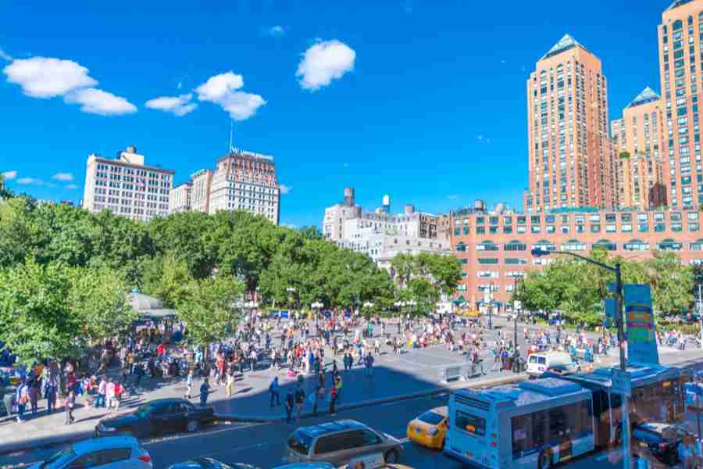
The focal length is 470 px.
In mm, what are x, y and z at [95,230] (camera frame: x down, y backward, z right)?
(-472, -52094, -28083)

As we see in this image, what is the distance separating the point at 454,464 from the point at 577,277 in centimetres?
5210

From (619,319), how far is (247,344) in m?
32.7

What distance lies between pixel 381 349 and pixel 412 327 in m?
17.3

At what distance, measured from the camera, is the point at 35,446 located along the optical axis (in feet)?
57.3

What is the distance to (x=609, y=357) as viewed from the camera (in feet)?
132

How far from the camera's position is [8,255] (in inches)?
1617

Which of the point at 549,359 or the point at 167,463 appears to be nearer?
the point at 167,463

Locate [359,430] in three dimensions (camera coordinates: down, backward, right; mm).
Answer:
(5805, -14078, 243)

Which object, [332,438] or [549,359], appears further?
[549,359]

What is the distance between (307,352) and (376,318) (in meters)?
35.3

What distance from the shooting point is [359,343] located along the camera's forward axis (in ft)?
129

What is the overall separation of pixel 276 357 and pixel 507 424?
22.4 meters

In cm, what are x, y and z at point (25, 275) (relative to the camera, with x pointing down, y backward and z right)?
(197, -2284, -1570)

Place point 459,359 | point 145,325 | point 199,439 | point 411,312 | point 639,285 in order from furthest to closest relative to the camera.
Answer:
point 411,312 → point 145,325 → point 459,359 → point 639,285 → point 199,439

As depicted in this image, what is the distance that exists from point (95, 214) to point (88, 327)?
4179cm

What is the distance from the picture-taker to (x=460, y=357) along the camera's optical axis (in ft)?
127

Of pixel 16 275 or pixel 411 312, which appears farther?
pixel 411 312

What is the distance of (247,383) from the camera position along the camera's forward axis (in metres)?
28.3

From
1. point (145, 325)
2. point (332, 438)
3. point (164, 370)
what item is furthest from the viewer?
point (145, 325)

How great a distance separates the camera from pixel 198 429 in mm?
19469

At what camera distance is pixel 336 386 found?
23906 mm

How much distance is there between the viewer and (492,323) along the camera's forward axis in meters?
73.9
